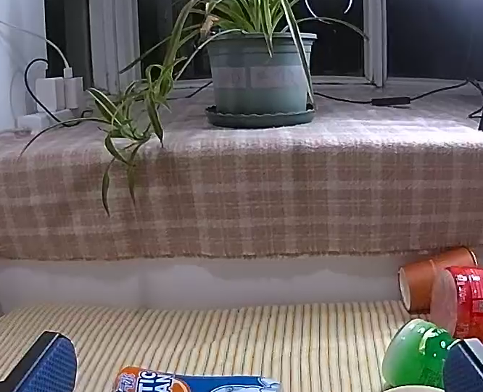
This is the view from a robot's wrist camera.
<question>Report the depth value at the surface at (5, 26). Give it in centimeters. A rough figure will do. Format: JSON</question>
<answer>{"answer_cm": 58}</answer>
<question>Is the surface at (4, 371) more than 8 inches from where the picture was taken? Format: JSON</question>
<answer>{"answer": true}</answer>
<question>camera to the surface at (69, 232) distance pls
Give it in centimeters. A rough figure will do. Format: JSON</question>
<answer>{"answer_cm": 50}</answer>
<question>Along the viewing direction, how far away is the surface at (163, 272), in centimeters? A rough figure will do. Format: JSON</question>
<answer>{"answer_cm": 52}</answer>
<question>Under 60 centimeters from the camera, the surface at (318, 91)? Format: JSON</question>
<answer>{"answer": false}</answer>
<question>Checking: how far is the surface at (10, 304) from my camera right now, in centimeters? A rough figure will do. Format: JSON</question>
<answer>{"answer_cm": 54}</answer>
